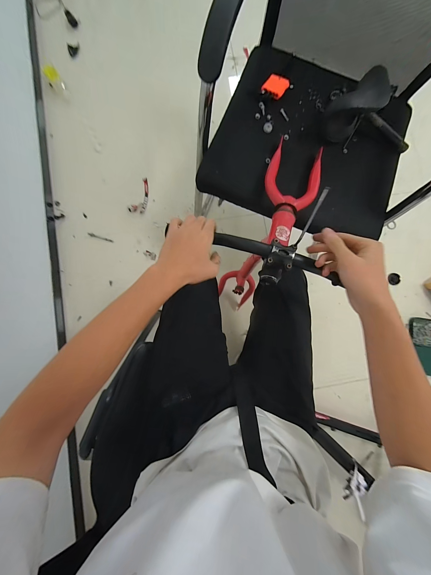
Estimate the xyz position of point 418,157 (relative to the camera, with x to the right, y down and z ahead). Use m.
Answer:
(0.924, -0.593, 1.014)

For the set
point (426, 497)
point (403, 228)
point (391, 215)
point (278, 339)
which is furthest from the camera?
point (403, 228)

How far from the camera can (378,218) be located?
0.549 metres

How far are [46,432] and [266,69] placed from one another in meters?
0.849

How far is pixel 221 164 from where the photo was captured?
1.770 feet

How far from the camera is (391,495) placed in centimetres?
23.1

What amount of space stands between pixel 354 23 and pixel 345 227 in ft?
1.638

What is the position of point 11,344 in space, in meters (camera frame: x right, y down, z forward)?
(-0.549, 0.152, 0.597)

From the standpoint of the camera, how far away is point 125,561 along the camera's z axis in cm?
18.4

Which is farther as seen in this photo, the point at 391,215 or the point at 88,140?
the point at 88,140

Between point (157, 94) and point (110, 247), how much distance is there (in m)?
0.707

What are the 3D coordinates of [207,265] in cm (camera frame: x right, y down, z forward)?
(-1.3, -3.5, 35.6)

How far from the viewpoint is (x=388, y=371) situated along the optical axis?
0.282 metres

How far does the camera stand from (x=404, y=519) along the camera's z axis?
20.7 cm

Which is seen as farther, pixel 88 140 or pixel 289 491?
pixel 88 140

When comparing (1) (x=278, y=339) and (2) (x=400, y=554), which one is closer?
(2) (x=400, y=554)

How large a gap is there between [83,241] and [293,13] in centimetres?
98.7

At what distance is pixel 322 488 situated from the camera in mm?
370

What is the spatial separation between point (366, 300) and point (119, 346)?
32.9cm

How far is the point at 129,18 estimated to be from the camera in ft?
3.424

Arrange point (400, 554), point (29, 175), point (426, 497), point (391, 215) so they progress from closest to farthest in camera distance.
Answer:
point (400, 554) → point (426, 497) → point (391, 215) → point (29, 175)

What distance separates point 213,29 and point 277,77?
25.5cm

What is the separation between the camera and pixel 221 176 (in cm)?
54.1
